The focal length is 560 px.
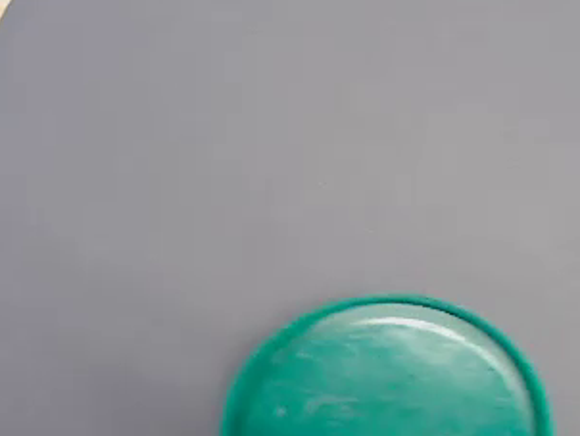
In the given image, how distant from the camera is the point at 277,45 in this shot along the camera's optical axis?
0.481 feet

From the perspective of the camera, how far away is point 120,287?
14.8 cm

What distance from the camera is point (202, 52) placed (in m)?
0.15

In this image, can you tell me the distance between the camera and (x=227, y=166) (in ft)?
0.47

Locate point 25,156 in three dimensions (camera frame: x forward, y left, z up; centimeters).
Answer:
(16.3, 9.7, 2.4)

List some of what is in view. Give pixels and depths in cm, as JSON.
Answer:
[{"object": "green lid", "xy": [386, 419], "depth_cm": 12.3}]

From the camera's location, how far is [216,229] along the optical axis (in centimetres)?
14.3

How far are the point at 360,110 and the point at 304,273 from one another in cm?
4.4

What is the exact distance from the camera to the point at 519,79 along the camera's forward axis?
0.431 feet

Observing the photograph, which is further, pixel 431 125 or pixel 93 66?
pixel 93 66

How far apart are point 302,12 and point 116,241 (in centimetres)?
8.5

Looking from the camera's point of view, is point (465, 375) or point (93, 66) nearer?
point (465, 375)

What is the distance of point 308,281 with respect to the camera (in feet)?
0.45

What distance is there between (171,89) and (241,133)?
0.03 m

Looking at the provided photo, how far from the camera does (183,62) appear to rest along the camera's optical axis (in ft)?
0.50

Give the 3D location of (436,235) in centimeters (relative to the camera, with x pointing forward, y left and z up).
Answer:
(13.1, -3.6, -0.4)

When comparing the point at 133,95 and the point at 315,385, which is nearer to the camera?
the point at 315,385

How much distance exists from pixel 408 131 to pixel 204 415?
0.304 feet
